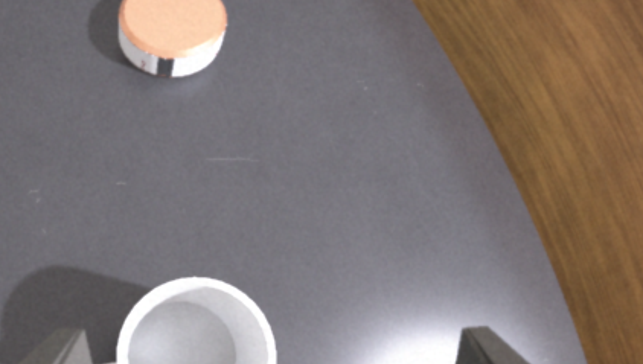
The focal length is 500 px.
**Question:** How much greater is the camera distance to the surface at x=503, y=114 than to the surface at x=41, y=25? Report lengths in centimetres.
**Answer:** Approximately 27.6 cm

**Question:** Where along the depth axis is the mug located at x=194, y=357, counting from the camera? Report lengths in centimetres.
**Answer:** Approximately 31.2 cm

**Question:** Straight-line distance, the surface at x=41, y=25 to the mug located at x=194, y=357? Report lengths in centimetres.
**Answer:** Approximately 29.5 cm

**Question:** How far back from the lens is the can located at x=171, y=25? Report lengths in centimetres.
**Answer:** Approximately 35.6 cm

